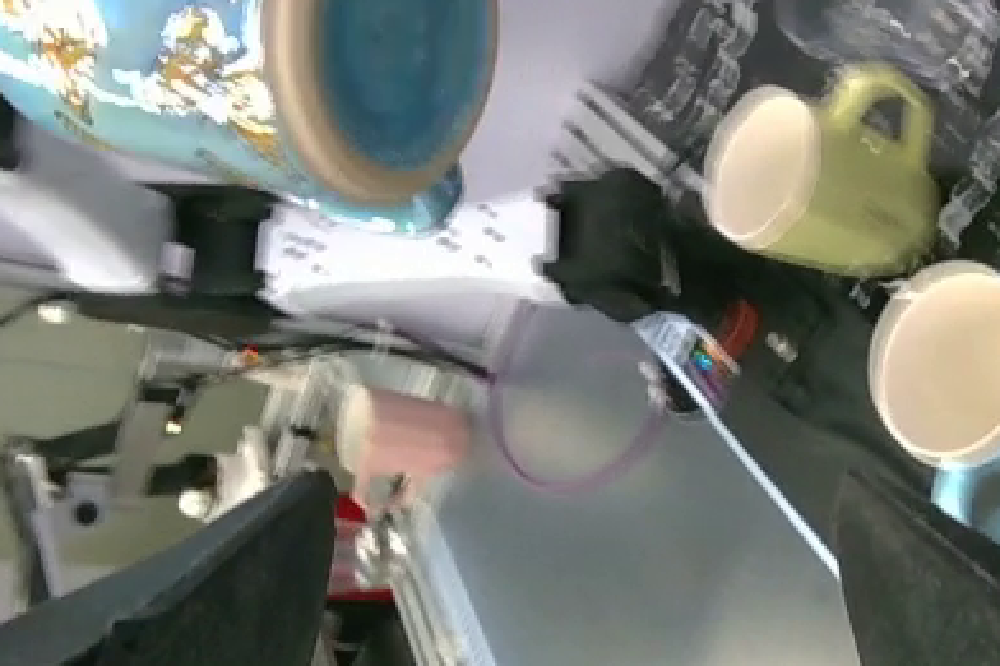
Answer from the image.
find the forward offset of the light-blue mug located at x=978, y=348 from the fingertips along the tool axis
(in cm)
Roughly 19.6 centimetres ahead of the tips.
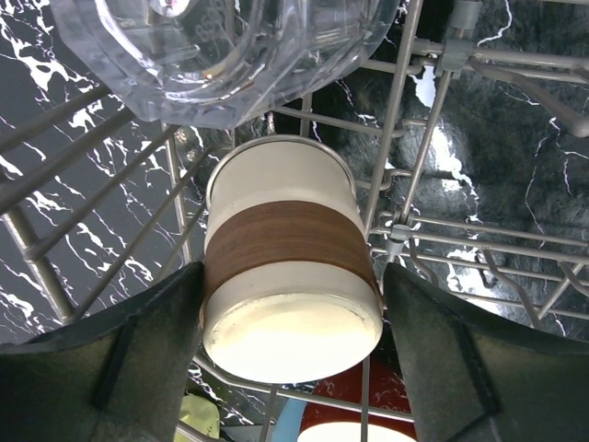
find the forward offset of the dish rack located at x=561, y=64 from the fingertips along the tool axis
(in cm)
Roughly 6.2 centimetres ahead of the tips.
